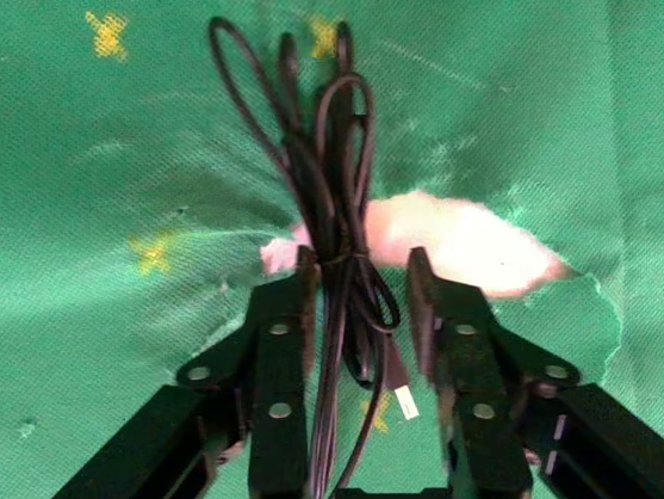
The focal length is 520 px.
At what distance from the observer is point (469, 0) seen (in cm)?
16.7

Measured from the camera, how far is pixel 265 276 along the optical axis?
17.1 cm

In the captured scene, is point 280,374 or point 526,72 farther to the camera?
point 526,72

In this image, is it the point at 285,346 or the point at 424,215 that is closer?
the point at 285,346

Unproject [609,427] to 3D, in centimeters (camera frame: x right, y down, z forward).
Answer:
(4.4, 2.9, 8.3)

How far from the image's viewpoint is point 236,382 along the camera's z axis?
9.6 centimetres

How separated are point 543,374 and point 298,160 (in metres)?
0.095

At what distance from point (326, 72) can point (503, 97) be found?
5.9cm

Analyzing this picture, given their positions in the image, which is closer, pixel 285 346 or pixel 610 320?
pixel 285 346

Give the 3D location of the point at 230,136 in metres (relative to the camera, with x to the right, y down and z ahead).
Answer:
(-0.032, -0.036, 0.165)

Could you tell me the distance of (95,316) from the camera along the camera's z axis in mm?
168

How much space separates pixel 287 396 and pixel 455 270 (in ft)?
0.338

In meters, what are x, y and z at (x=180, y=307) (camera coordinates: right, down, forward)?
(-0.050, 0.019, 0.170)

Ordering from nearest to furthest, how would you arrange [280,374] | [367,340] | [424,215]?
[280,374] → [367,340] → [424,215]

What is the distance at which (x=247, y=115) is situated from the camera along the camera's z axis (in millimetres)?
165

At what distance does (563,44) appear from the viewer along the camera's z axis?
17.1 cm

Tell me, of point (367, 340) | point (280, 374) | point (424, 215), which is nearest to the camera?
point (280, 374)

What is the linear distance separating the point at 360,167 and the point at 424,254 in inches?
1.47

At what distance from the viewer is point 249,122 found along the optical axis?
165mm

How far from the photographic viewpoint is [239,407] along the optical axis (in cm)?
9.8

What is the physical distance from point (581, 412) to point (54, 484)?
168mm

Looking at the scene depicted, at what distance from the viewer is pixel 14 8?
156 mm
